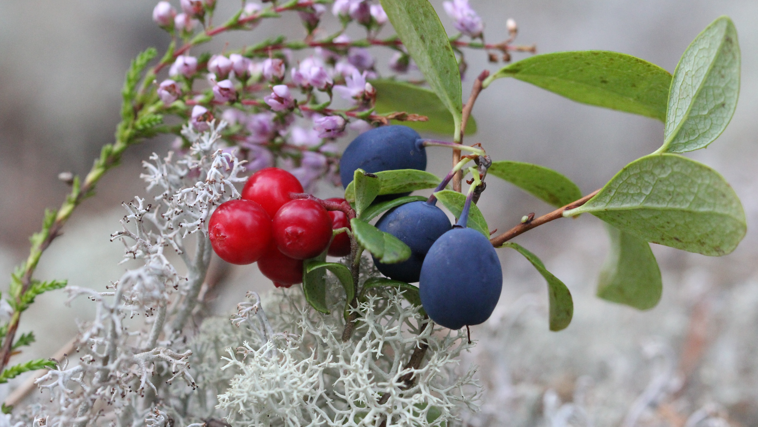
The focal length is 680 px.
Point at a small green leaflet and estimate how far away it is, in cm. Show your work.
Pixel: (597, 79)
Edges: (490, 76), (667, 91)
Span in the image = √((667 - 490)² + (91 - 76)²) = 178 px
Real span ≈ 2.3 cm
Depth = focal length · real span / span in the image = 680 · 2.3 / 178 = 8.8 cm
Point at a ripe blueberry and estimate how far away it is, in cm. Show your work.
Pixel: (460, 279)
Edges: (453, 329), (468, 229)
Span in the image = √((468 - 453)² + (329 - 229)²) = 101 px
Real span ≈ 1.0 cm
Depth = focal length · real span / span in the image = 680 · 1.0 / 101 = 6.7 cm
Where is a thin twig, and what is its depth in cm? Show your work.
Pixel: (539, 221)
Edges: (492, 243), (600, 190)
Span in the image = √((600 - 492)² + (243 - 190)²) = 120 px
Real span ≈ 1.4 cm
Depth = focal length · real span / span in the image = 680 · 1.4 / 120 = 7.9 cm
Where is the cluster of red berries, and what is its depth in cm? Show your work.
Pixel: (276, 228)
Edges: (211, 220), (347, 235)
Span in the image = √((347 - 211)² + (235 - 220)²) = 137 px
Real span ≈ 1.5 cm
Depth = focal length · real span / span in the image = 680 · 1.5 / 137 = 7.4 cm
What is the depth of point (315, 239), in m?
0.074
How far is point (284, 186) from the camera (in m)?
0.081
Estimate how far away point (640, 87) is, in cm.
8.5
